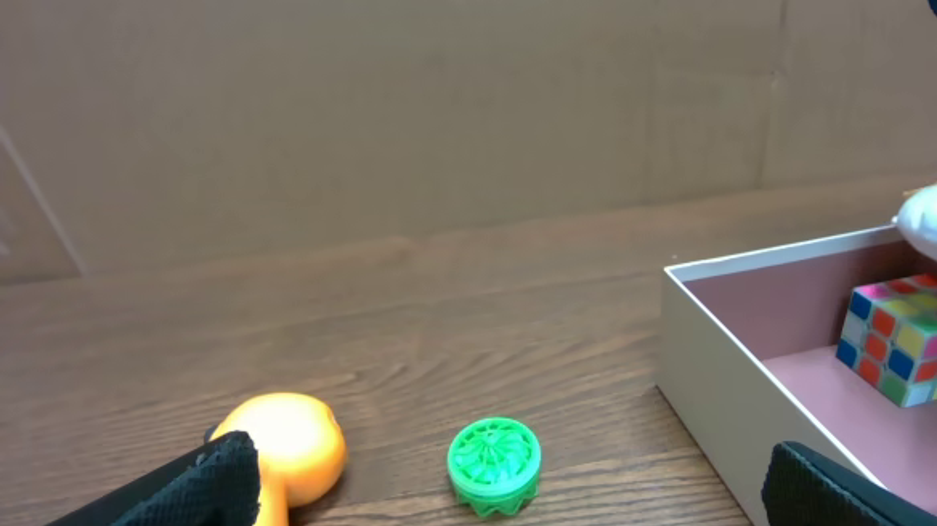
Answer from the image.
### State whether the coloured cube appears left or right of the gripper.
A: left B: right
B

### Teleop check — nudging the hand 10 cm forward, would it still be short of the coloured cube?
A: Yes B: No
A

